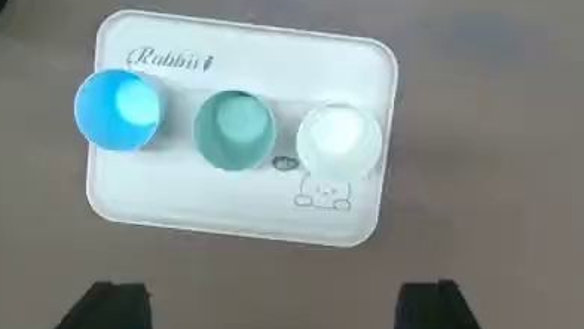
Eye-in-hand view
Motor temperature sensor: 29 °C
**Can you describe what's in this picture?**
Three cups in different colors sit in a row on a printed tray on a brownish surface, with two dark gripper tips at the bottom edge.

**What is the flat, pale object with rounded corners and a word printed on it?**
It is a serving tray.

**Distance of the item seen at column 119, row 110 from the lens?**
0.553 meters.

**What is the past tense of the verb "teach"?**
Taught

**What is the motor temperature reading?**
29 °C

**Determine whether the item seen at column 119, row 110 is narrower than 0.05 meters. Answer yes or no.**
No.

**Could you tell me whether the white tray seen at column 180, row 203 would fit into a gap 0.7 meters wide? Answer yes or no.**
Yes.

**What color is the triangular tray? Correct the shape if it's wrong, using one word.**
Rectangular

